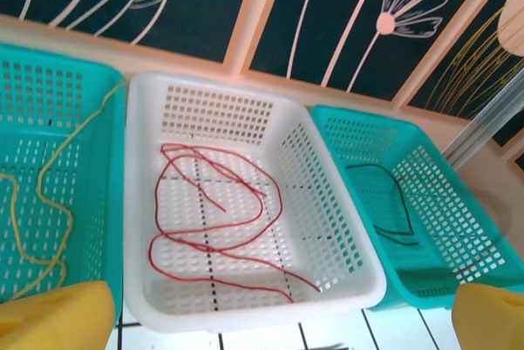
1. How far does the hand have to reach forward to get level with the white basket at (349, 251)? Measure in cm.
around 26.0 cm
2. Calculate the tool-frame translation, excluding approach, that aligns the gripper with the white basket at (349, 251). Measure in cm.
right by 8.3 cm, then down by 19.4 cm
